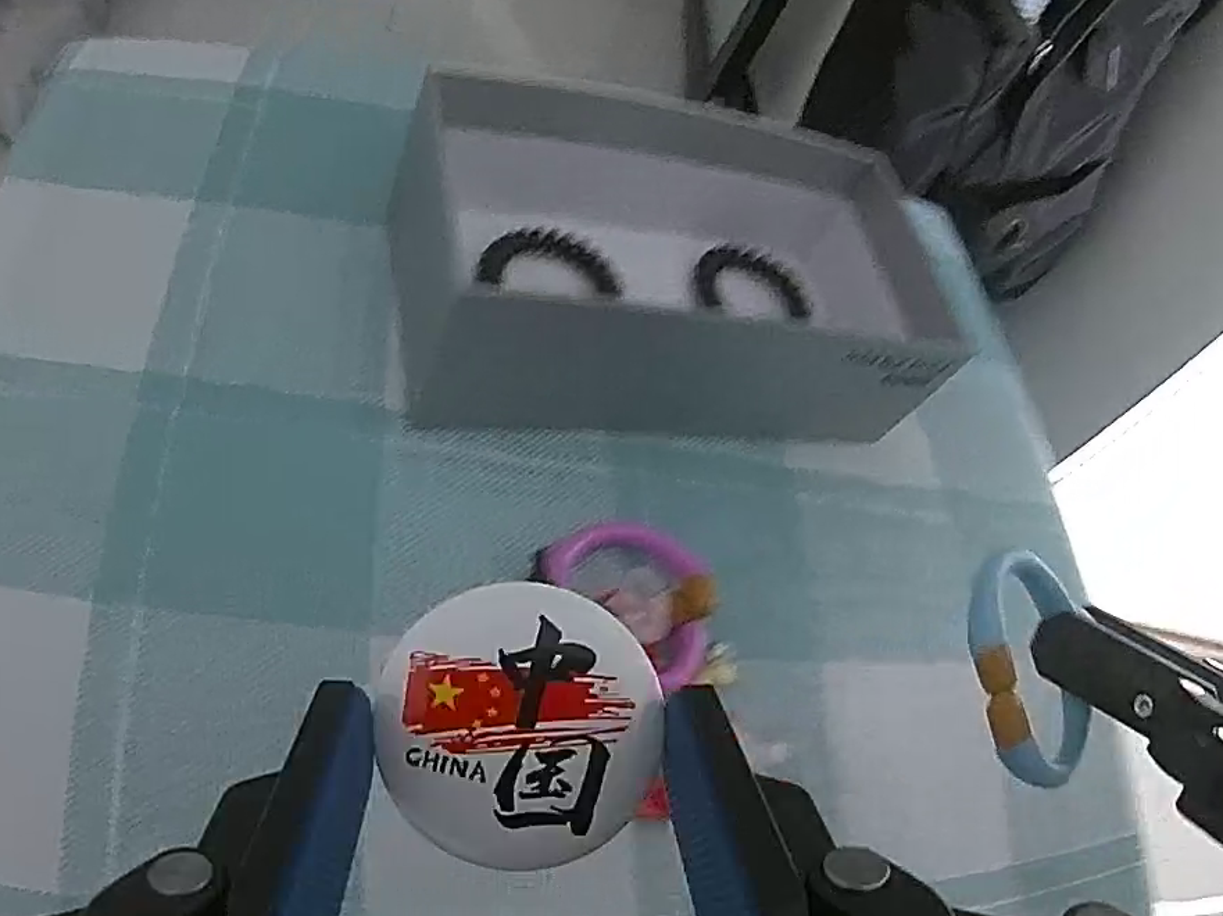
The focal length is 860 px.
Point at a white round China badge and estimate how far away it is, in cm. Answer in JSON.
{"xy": [517, 705], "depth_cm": 11.8}
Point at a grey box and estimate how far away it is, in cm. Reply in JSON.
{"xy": [648, 179], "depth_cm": 30.0}
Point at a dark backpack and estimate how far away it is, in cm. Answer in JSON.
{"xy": [996, 110], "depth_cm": 45.4}
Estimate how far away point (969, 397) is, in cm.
34.2
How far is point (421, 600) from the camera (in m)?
0.230
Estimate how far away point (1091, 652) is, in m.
0.177
